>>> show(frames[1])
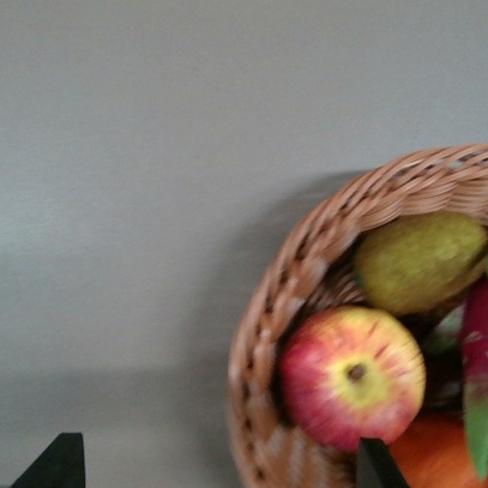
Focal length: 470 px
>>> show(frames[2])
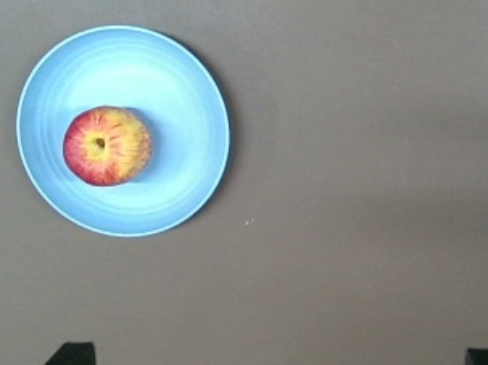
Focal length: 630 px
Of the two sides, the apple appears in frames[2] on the left.
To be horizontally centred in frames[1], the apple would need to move left.
